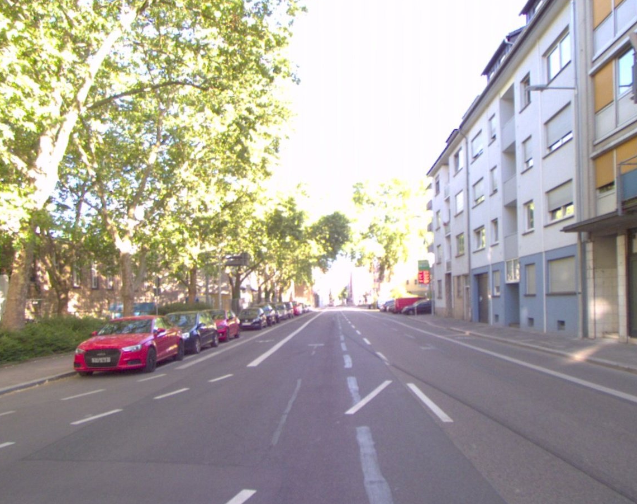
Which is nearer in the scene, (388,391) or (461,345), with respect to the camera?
(388,391)

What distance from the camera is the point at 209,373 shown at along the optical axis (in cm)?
1250

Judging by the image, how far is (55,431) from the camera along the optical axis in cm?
716

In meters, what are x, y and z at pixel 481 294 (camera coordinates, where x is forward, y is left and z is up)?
(31.33, -10.22, -2.78)

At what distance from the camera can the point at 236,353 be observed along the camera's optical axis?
1755 cm

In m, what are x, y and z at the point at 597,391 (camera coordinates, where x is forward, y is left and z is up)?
(8.99, -5.13, -2.57)

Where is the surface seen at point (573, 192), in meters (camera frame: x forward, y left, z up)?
(18.71, -9.31, 2.06)

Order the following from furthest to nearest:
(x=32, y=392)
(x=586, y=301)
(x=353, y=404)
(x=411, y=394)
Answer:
(x=586, y=301) > (x=32, y=392) > (x=411, y=394) > (x=353, y=404)

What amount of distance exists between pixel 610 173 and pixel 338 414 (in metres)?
13.4

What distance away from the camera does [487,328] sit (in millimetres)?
25538

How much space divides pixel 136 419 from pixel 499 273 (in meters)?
23.2

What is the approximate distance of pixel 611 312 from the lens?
1656 centimetres

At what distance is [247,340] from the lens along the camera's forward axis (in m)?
23.6

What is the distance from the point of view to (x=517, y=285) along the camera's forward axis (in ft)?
84.6

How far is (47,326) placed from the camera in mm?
18765

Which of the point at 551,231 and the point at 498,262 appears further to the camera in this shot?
the point at 498,262

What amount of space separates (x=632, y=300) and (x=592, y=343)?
8.14ft

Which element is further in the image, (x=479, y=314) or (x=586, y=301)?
(x=479, y=314)

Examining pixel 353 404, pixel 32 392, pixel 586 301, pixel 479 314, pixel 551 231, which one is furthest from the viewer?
pixel 479 314

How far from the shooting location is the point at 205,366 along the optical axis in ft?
45.9

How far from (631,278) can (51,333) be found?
1762cm

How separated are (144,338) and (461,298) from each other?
26514 mm

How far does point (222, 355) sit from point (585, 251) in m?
12.9
